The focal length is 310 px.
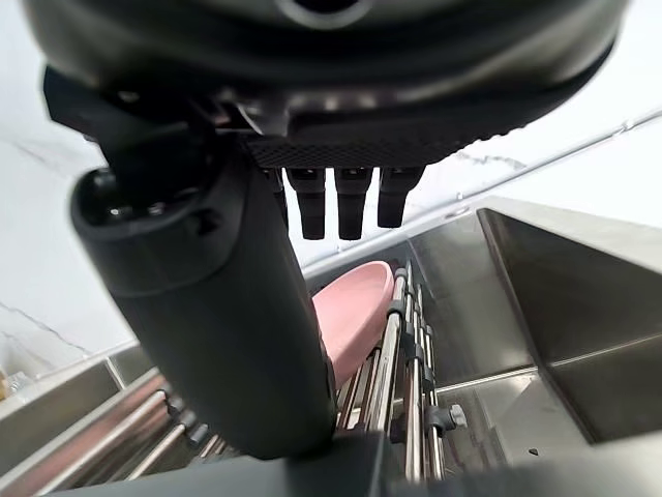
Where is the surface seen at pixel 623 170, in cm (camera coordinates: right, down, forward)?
(37.3, -10.8, 40.3)

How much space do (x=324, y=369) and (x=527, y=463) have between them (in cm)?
4.5

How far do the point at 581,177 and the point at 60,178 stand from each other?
87.5 cm

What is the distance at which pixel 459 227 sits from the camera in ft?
1.061

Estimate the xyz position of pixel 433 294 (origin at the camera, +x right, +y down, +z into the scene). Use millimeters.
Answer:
(108, 46, 348)

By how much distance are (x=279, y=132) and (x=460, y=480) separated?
75mm

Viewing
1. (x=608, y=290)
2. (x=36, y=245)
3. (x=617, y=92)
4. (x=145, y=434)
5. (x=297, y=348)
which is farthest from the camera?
(x=36, y=245)

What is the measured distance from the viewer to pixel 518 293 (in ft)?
1.006

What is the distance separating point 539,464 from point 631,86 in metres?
0.517

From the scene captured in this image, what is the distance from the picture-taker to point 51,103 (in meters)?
0.047

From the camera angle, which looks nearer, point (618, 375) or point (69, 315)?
point (618, 375)

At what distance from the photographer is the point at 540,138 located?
1.361ft

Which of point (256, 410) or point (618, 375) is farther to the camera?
point (618, 375)

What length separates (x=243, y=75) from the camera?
0.048 meters

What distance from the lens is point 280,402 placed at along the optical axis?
66 millimetres

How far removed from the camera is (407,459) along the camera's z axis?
0.435 ft

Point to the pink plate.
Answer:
[352,322]

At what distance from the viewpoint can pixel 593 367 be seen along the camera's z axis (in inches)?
8.36
